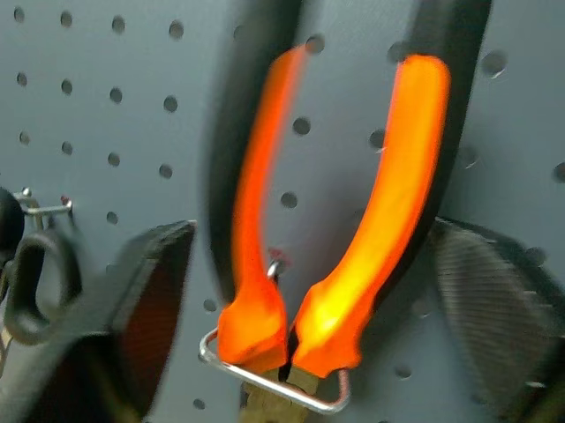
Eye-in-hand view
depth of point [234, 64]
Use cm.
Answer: Approximately 6.3 cm.
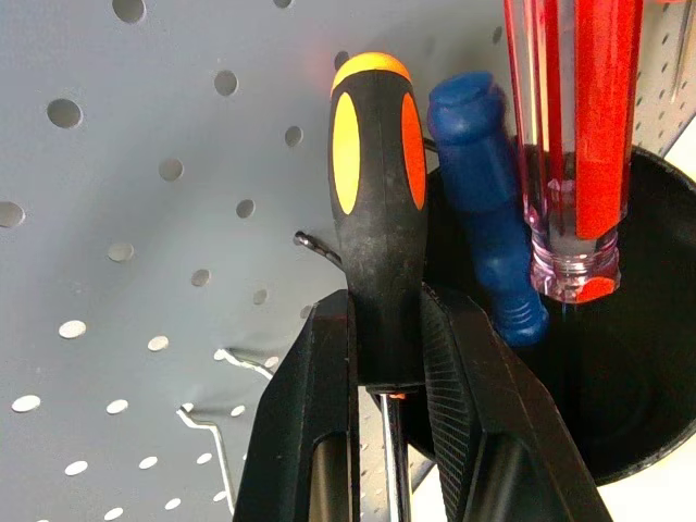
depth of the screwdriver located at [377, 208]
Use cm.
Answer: Approximately 9.0 cm.
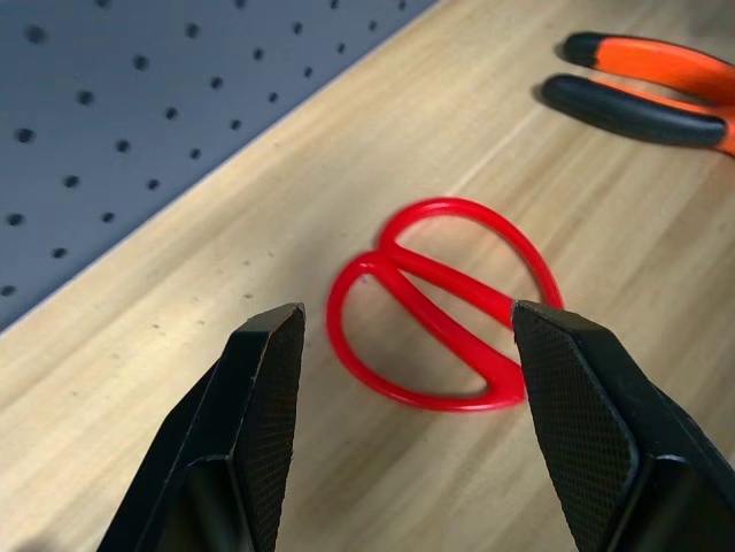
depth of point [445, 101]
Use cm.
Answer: Approximately 24.5 cm.
